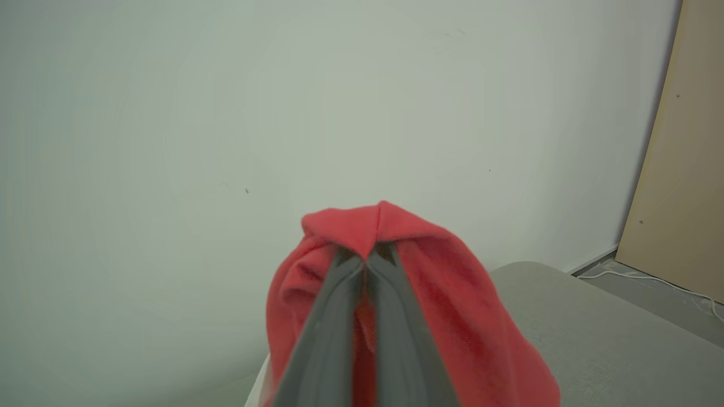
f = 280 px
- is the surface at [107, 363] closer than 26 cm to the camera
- No.
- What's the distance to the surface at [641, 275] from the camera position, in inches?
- 41.4 in.
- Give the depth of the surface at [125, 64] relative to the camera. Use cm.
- 34.4 cm.
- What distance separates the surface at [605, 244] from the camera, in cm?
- 96.4 cm.
